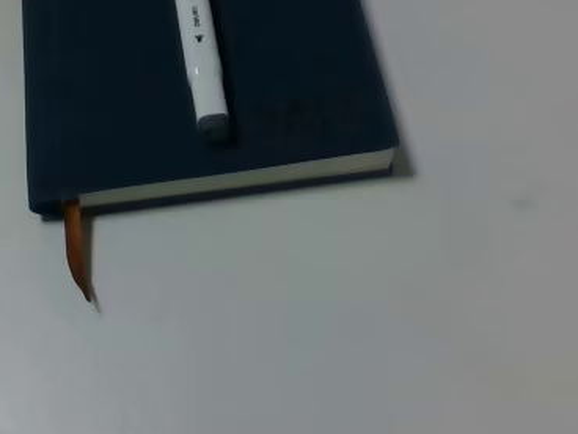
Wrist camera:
- How much further along its pointing direction must the tool tip go to reach the level of the white pen in inches?
- 12.2 inches
- Hey, is the navy notebook seen at x=115, y=142 within 20 inches of your fingertips right now?
- yep
- Is the gripper's aim off the white pen by no more than 2 inches?
- yep
